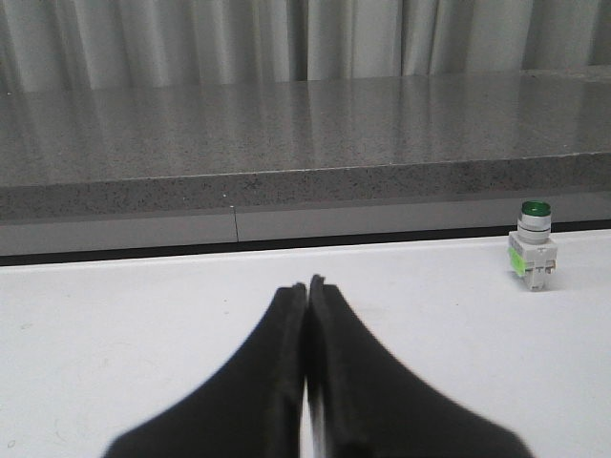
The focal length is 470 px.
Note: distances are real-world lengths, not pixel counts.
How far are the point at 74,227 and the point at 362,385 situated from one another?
1.725ft

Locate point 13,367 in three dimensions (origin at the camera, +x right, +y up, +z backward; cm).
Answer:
(-23.7, -13.0, -38.2)

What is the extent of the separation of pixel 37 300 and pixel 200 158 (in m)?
0.224

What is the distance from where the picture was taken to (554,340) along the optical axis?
381 millimetres

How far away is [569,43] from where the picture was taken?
1.120m

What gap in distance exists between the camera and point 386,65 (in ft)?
3.479

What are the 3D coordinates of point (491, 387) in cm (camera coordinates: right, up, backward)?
(13.3, -13.0, -34.1)

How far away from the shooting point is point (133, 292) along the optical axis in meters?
0.475

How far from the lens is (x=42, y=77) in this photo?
108.0cm

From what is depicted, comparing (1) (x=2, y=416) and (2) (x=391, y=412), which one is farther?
(1) (x=2, y=416)

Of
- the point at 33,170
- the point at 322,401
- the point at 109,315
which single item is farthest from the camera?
the point at 33,170

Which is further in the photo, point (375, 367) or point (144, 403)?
point (144, 403)

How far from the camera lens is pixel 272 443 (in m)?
0.060

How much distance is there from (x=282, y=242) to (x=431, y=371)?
0.247 metres

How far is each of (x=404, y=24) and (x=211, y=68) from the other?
1.463 ft

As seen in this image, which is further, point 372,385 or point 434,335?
point 434,335

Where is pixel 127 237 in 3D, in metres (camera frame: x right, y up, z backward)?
(-0.205, -0.033, -0.538)

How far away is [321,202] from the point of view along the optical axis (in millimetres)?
521

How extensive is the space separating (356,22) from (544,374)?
0.870 metres

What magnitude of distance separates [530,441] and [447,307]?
0.142 metres

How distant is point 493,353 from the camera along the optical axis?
1.220ft

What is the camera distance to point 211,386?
7.4cm

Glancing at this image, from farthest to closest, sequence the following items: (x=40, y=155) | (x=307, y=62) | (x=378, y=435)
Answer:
(x=307, y=62) > (x=40, y=155) > (x=378, y=435)
